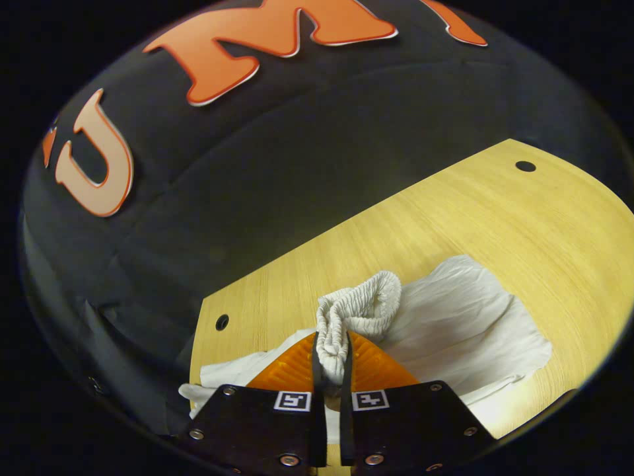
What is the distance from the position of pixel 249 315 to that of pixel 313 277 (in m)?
0.13

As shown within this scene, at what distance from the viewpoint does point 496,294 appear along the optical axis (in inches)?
5.78

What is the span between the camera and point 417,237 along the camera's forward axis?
0.26 meters

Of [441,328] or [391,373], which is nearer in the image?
[391,373]

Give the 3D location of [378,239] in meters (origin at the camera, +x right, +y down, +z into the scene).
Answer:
(0.086, 0.002, 0.290)

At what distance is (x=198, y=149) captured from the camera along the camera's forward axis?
12.62 inches

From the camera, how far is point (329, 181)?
0.39 meters

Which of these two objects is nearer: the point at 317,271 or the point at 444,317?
the point at 444,317

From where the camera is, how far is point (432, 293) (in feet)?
0.62

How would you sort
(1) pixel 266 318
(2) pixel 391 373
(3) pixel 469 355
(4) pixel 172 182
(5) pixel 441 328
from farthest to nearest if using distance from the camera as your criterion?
1. (4) pixel 172 182
2. (1) pixel 266 318
3. (5) pixel 441 328
4. (3) pixel 469 355
5. (2) pixel 391 373

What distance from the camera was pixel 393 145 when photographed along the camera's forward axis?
1.177 feet

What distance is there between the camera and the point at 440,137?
0.34m

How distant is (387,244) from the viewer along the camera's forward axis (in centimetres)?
27.4

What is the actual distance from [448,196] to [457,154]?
0.20 m

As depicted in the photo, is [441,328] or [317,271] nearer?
[441,328]

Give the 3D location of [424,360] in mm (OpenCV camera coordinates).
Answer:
(93, 122, 139)

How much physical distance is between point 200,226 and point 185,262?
139 millimetres

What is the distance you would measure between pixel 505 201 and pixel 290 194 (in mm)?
382

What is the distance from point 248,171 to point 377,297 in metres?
0.34

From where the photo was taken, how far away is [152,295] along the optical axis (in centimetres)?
48.9

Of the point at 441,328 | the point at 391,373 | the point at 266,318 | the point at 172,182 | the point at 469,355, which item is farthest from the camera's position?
the point at 172,182

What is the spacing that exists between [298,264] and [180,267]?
0.36 m

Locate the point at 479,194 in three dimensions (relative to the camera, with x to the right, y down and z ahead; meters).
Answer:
(0.254, -0.081, 0.255)
